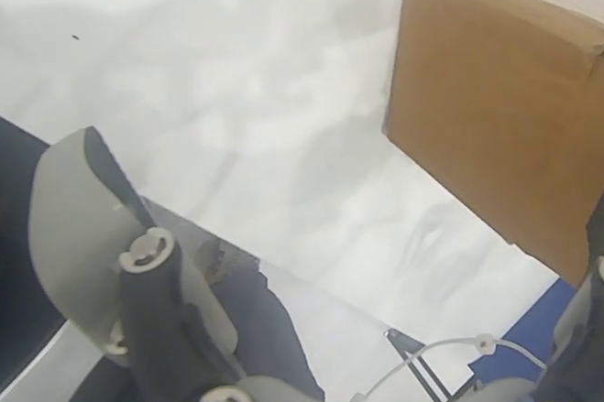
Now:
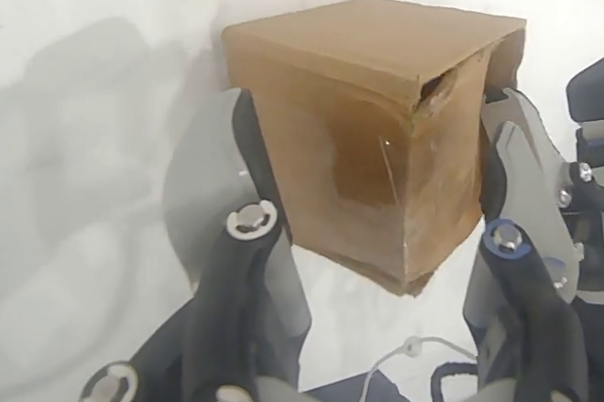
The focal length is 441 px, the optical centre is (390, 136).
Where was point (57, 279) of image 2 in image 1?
[276, 1]
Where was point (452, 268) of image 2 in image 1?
[477, 262]
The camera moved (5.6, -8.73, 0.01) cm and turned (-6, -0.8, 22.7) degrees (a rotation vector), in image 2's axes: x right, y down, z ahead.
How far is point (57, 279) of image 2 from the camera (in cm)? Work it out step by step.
Match in image 1: (276, 1)
Lens distortion: too large to triangulate
Estimated depth ~ 13.7 cm
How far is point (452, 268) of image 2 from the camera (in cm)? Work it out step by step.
Match in image 1: (477, 262)
Lens distortion: small
Corrected for the turn = (477, 262) rotated by (6, 0.8, -22.7) degrees = (514, 171)
Shift in y = 171 - 268 = -97 px
Pixels from centre = 171 - 136 = 35 px
Depth = (focal length * move down - pixels from centre * move ahead) / shift = (441 * (-8.73) - 35 * 0.01) / (-97) = (-3849.93 - 0.35) / (-97) = -3850.28 / (-97) = 39.7 cm
